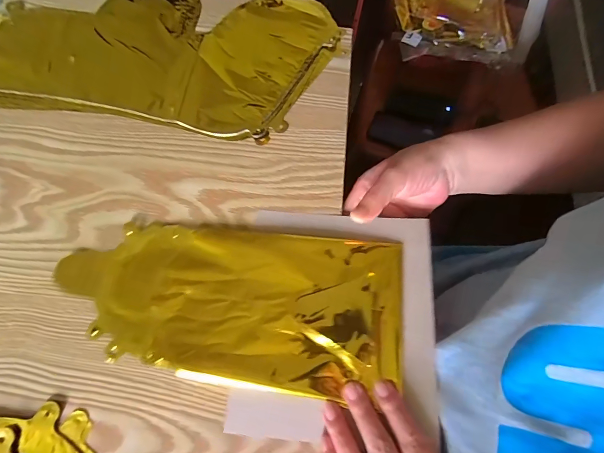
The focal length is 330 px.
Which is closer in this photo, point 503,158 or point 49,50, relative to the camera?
point 503,158

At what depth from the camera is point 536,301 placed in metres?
0.196

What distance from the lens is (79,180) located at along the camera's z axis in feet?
1.115

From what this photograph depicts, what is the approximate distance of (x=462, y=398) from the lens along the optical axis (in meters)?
0.222

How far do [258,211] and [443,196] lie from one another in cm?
18.1

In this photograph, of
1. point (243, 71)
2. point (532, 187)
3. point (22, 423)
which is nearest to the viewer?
point (22, 423)

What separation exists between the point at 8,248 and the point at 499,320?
415 mm

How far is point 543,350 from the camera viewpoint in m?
0.180

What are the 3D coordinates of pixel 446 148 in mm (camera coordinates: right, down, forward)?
(134, -72, 309)

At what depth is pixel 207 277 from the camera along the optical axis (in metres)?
0.305

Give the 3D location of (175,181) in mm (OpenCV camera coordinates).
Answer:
(-129, -46, 340)

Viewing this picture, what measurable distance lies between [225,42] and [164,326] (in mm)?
328

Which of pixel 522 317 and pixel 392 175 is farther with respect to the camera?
pixel 392 175

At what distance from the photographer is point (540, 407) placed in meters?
0.175

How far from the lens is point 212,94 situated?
37.3 cm

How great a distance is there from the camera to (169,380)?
276 mm

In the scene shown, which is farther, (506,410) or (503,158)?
(503,158)

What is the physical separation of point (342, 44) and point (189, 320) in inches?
14.07

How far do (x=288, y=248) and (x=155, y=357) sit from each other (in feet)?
0.473

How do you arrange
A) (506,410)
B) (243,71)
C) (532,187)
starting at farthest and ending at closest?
(243,71), (532,187), (506,410)

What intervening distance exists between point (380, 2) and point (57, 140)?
123.3cm

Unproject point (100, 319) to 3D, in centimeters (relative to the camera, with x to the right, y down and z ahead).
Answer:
(-17.6, 8.1, 29.2)

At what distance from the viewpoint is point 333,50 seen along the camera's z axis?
0.405 meters
